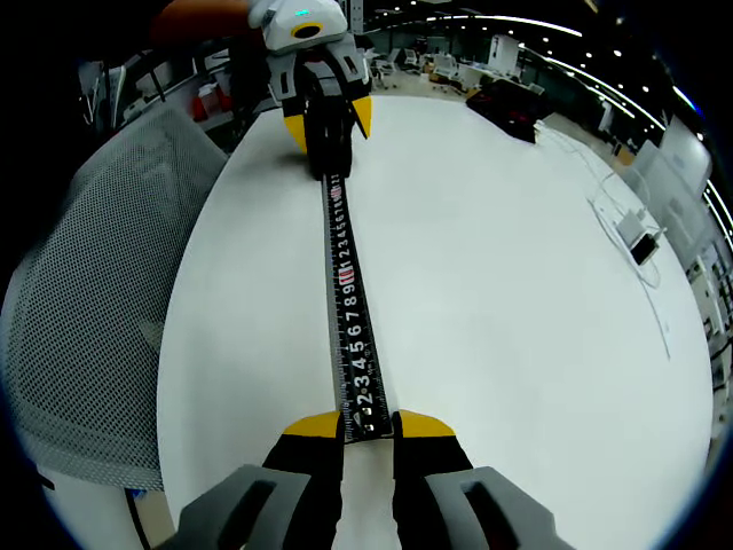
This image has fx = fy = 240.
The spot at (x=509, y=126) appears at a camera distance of 36.9 cm.
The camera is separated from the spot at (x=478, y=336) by 15.2 cm.
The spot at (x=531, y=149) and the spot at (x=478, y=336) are 43.9 cm apart.
